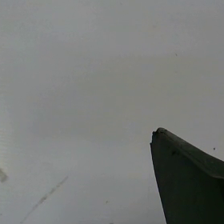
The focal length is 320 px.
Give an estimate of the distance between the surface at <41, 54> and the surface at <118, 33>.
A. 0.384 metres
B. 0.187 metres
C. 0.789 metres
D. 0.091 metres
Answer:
D
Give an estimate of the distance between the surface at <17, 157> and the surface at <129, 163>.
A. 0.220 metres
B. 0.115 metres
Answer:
B
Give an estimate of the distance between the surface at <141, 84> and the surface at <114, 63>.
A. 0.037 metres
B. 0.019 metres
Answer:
A
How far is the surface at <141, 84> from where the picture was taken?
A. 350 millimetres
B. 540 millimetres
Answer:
A
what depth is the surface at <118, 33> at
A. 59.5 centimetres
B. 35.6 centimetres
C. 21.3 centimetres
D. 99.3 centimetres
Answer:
B
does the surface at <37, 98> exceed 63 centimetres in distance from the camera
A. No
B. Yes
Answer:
A
